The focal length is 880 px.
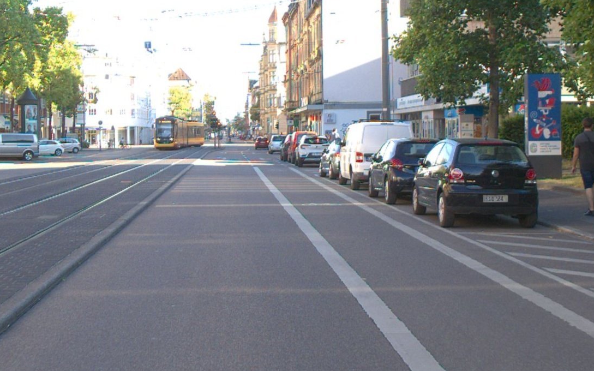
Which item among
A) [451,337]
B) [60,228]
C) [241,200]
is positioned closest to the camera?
[451,337]

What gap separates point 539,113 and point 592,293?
1803 cm

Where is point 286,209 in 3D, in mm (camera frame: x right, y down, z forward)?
(-239, 488, 18789)

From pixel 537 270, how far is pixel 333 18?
2604 inches

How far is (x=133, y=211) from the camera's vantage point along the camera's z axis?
1740 cm

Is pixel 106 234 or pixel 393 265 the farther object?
pixel 106 234

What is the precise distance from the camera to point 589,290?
9.39m

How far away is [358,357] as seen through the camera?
6.59 metres

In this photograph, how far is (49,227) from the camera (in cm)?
1505

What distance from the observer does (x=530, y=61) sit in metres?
29.9

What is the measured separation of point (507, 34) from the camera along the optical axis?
1323 inches

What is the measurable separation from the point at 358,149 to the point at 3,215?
11.3 metres

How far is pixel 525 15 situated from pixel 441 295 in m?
22.6

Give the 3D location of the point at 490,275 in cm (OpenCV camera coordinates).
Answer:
(221, 97, 1029)

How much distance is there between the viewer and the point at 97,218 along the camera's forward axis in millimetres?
16458

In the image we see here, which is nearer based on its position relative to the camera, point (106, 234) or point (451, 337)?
point (451, 337)

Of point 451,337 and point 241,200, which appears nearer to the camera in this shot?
point 451,337

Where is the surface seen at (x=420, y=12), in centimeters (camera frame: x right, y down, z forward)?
(447, -598, 3182)

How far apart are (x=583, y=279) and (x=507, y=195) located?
16.2 ft

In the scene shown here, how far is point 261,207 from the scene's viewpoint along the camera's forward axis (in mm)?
19571

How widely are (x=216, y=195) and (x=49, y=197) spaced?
4326 millimetres

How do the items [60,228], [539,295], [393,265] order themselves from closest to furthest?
[539,295]
[393,265]
[60,228]

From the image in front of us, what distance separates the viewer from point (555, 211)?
17.3 metres
